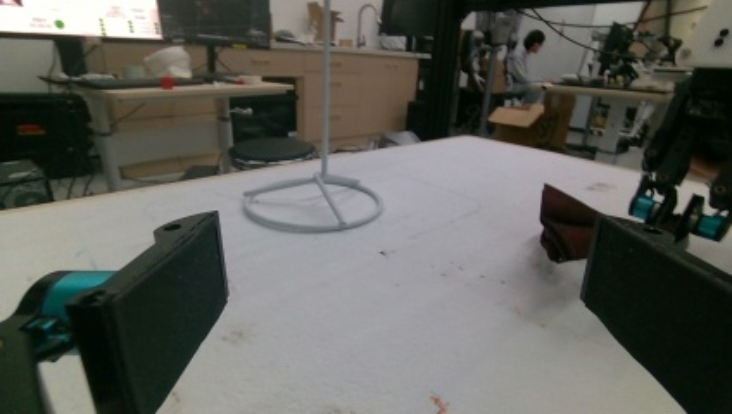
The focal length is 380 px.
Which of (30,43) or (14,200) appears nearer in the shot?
(14,200)

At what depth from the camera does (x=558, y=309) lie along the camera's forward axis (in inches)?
9.21

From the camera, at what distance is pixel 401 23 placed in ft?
11.32

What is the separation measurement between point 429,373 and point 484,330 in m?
0.05

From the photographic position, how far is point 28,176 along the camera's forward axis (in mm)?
1297

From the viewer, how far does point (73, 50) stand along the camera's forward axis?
140.1 centimetres

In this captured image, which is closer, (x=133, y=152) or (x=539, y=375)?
(x=539, y=375)

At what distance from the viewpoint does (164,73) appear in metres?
1.60

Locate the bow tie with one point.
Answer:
[565,223]

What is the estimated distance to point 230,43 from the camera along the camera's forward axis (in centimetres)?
182.4

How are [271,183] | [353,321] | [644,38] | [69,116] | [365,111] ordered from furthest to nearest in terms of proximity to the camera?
[365,111] > [69,116] > [644,38] > [271,183] > [353,321]

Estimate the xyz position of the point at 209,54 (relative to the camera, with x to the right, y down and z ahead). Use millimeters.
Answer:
(-778, -760, 1852)

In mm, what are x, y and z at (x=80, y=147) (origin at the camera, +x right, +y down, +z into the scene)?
(-1720, -359, 2235)

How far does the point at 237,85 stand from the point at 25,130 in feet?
4.58

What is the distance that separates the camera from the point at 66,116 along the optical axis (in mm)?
2139

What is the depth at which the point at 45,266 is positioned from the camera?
250 mm

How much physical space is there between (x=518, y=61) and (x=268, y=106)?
2553mm

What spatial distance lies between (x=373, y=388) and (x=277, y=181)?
12.12 inches
